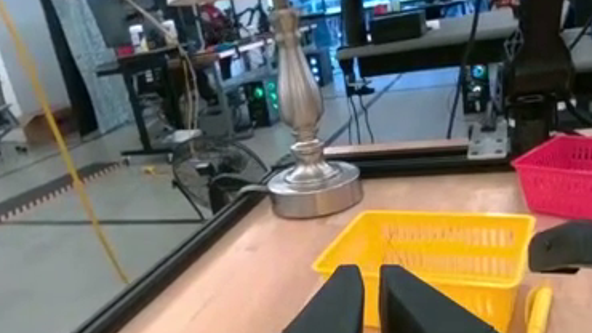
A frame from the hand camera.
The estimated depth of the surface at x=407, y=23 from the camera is 114 cm.
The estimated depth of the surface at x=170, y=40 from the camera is 428 cm.
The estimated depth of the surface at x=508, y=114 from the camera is 68 cm.
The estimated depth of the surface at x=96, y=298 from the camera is 238 cm.
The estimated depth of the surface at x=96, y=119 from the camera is 565 cm.
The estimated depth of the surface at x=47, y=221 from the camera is 366 cm.
